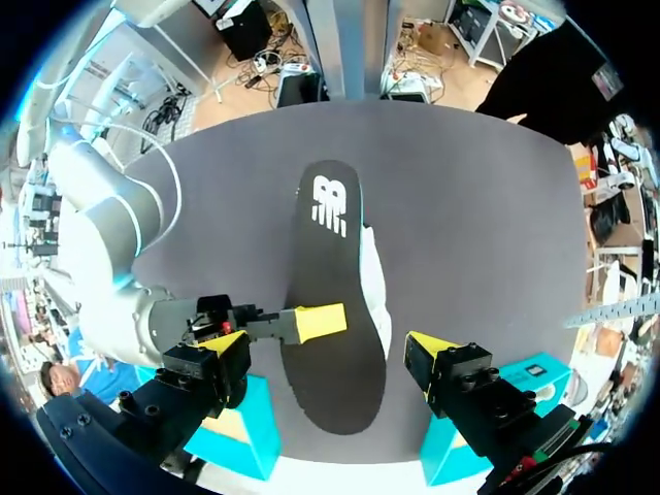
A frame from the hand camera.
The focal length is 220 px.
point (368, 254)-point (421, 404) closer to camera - Point (368, 254).
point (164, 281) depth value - 49 cm.
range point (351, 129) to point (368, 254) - 28 cm.
